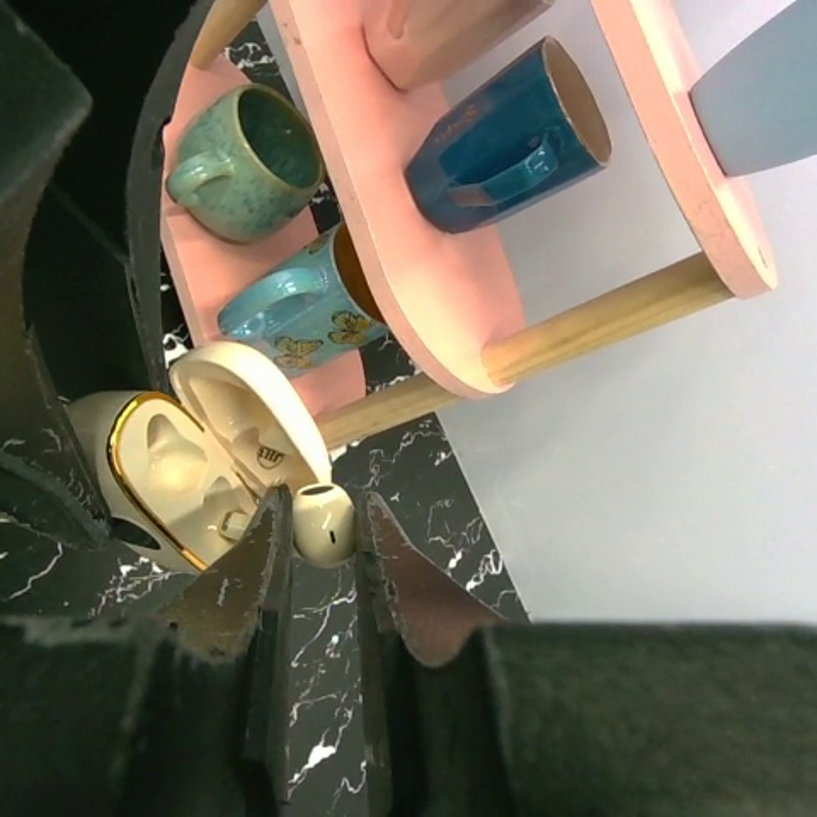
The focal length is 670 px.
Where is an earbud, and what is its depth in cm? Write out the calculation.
Location: (320, 506)
Edge pixels: (324, 484), (324, 565)
Size in the image = 565 − 484 = 81 px
True size ≈ 1.7 cm
Distance from the camera = focal length × true size ÷ size in the image = 670 × 1.7 ÷ 81 = 14.1 cm
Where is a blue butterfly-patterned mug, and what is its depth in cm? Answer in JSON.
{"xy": [310, 314], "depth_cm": 46.4}
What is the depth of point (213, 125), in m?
0.473
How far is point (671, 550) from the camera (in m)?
0.646
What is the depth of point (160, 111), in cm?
9.7
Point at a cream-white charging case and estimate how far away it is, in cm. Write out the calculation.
Location: (184, 468)
Edge pixels: (105, 500), (307, 412)
Size in the image = √((307 − 105)² + (500 − 412)²) = 220 px
True size ≈ 4.5 cm
Distance from the camera = focal length × true size ÷ size in the image = 670 × 4.5 ÷ 220 = 13.7 cm
